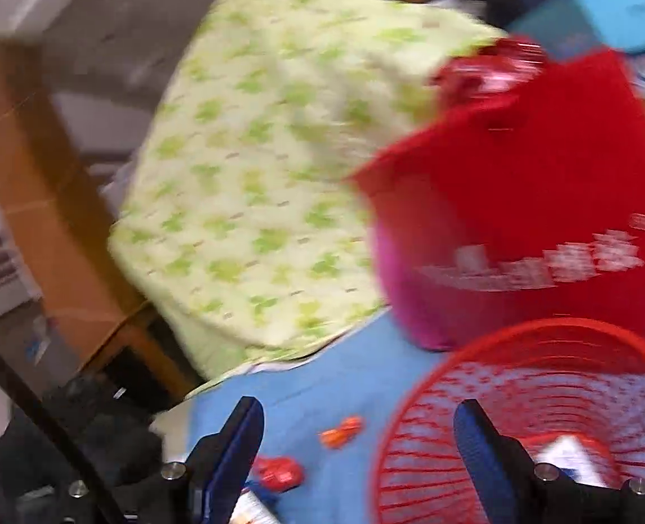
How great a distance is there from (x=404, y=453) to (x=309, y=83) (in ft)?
2.909

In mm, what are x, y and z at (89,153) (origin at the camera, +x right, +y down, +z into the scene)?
(-2479, -1234, 2946)

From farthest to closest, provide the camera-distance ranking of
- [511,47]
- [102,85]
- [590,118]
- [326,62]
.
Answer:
[102,85] > [326,62] > [511,47] > [590,118]

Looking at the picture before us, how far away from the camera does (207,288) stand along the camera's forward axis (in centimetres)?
119.0

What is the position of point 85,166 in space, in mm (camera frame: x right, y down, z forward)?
(-1145, -499, 1343)

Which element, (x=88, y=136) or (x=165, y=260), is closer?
(x=165, y=260)

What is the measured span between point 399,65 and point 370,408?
2.096 feet

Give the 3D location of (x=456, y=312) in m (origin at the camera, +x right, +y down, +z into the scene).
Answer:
(0.164, 0.060, 0.399)

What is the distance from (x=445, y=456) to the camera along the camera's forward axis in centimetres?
26.1

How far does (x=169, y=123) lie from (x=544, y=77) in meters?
1.323

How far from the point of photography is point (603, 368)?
0.202 m

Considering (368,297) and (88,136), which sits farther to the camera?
(88,136)

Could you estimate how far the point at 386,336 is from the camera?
2.475ft

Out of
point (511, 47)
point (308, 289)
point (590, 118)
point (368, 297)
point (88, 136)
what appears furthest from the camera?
point (88, 136)

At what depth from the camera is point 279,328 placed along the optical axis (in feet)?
3.522

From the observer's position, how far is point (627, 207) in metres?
0.179

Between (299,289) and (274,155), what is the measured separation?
1.510 feet

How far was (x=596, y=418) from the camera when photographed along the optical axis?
0.220 metres

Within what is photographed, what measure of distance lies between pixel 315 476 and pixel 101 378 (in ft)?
3.819

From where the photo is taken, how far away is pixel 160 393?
118.2 centimetres

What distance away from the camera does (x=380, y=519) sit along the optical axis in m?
0.190

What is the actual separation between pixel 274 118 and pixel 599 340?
1130 mm

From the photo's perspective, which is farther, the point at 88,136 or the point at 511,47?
the point at 88,136
